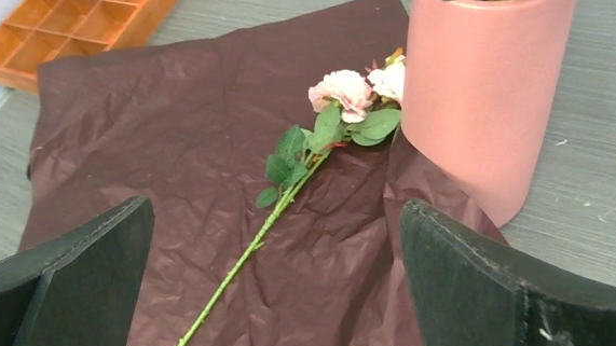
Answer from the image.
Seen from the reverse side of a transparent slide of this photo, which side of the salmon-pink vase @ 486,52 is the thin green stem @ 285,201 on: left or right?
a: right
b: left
a
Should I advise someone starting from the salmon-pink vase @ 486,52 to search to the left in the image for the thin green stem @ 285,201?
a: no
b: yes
b
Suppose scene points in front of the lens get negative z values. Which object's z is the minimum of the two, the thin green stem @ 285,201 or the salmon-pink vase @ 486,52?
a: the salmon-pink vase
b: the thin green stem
b
